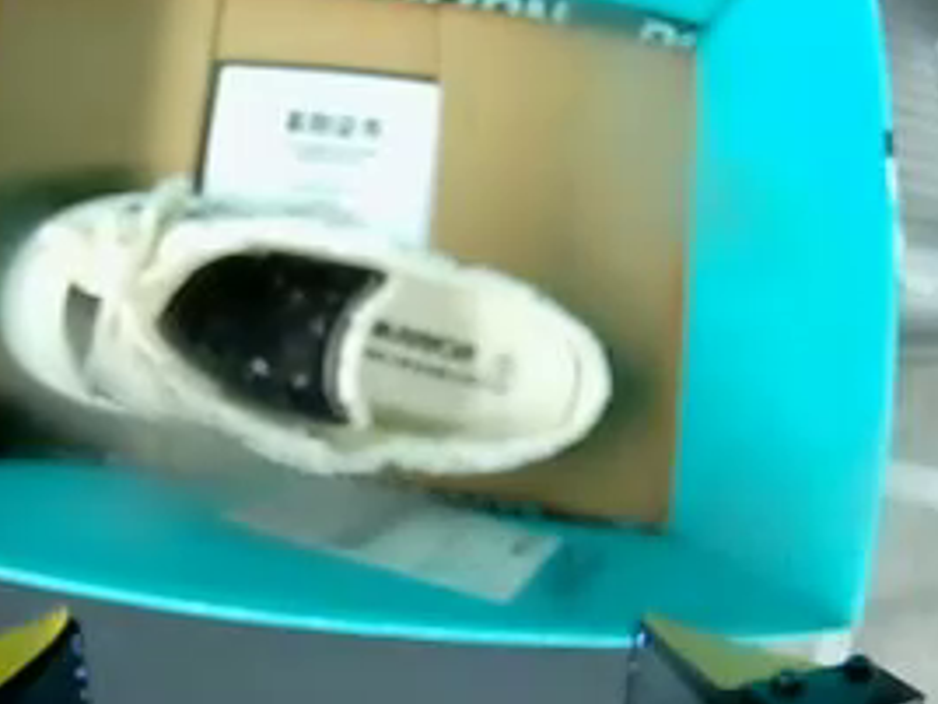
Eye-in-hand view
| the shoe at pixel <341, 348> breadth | 3.3 inches. |
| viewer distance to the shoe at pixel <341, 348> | 11.0 inches. |
